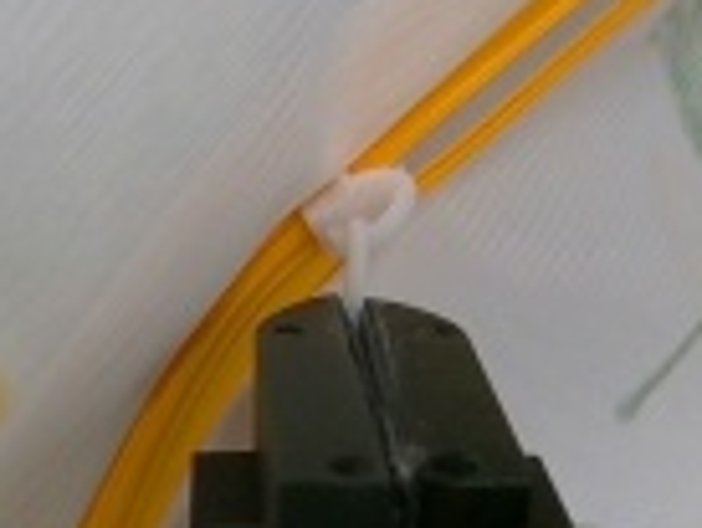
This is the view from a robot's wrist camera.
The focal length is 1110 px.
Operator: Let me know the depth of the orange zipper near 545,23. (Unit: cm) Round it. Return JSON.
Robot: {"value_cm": 16}
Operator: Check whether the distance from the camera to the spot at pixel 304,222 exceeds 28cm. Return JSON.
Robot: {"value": false}
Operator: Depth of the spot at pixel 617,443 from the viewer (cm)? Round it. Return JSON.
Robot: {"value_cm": 15}
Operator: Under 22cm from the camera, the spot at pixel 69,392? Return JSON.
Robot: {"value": true}
